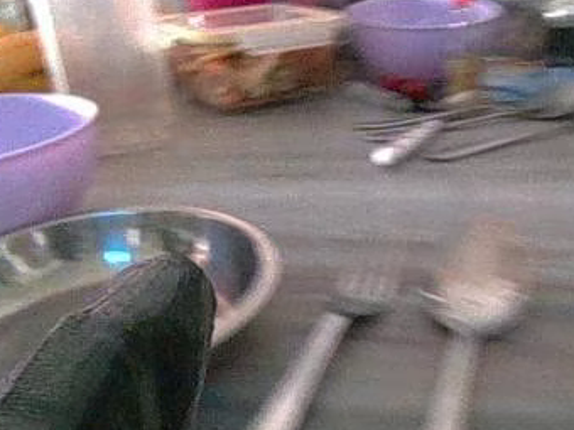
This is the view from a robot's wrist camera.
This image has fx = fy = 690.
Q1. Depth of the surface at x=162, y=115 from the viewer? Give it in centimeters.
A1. 49.9cm

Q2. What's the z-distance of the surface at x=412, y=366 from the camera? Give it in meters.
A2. 0.230m

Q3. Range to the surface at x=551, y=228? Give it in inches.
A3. 12.6in

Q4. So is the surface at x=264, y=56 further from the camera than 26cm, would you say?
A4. Yes

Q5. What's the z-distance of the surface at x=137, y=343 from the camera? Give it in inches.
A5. 3.0in

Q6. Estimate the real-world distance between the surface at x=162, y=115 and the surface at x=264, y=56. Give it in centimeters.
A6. 9.8cm

